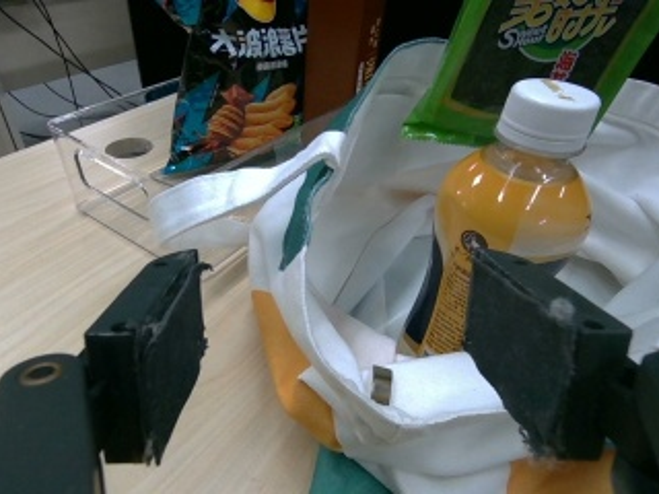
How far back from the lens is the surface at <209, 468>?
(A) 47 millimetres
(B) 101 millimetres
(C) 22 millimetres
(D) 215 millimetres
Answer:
D
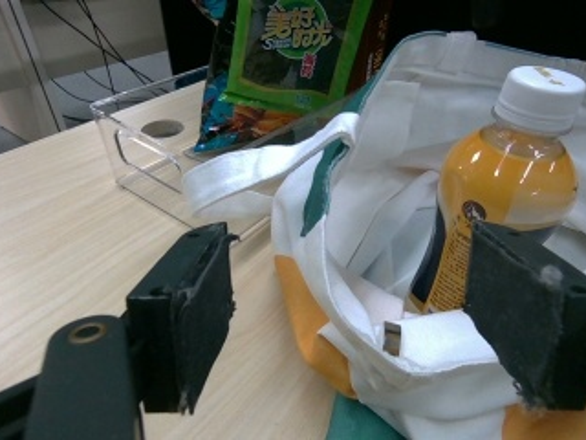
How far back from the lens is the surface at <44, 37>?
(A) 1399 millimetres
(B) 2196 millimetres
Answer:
A
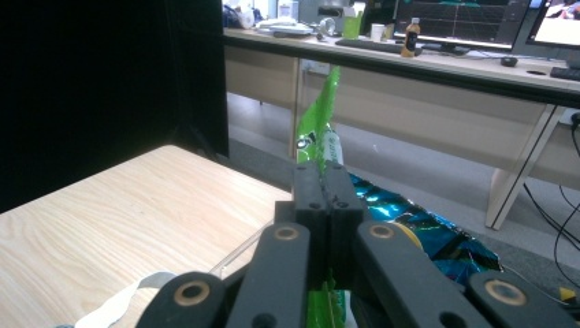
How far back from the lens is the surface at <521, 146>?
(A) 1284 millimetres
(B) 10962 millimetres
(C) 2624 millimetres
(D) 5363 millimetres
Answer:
A
